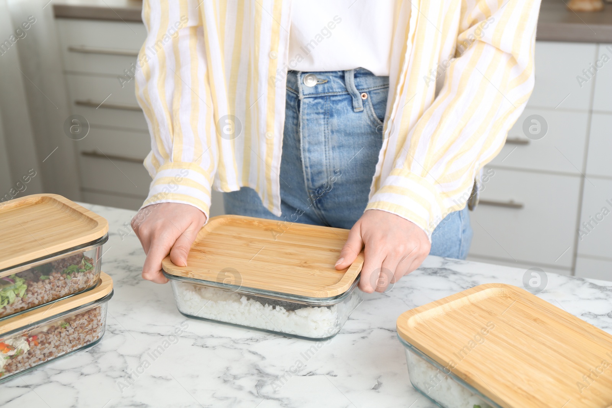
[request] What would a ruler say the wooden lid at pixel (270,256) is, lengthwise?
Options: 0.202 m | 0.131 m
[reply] 0.202 m
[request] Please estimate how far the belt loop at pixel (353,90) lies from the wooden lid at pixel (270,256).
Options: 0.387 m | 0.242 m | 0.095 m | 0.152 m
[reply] 0.242 m
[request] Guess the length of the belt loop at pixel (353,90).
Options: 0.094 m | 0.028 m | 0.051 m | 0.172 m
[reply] 0.051 m
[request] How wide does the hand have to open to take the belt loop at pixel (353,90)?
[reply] 0.012 m.
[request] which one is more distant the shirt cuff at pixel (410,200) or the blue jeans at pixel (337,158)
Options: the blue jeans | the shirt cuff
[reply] the blue jeans
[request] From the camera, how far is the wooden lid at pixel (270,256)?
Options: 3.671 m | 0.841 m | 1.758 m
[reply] 0.841 m
